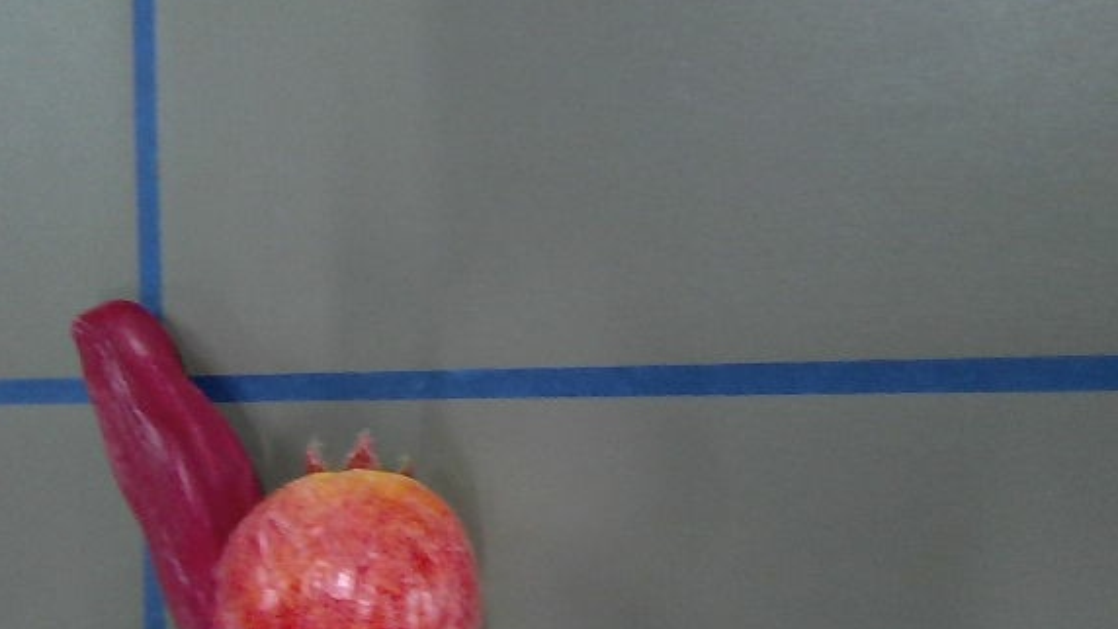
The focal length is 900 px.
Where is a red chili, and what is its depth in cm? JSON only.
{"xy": [186, 475], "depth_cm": 29.4}
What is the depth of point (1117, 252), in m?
0.252
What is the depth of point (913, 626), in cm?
26.5
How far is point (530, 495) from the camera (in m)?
0.297
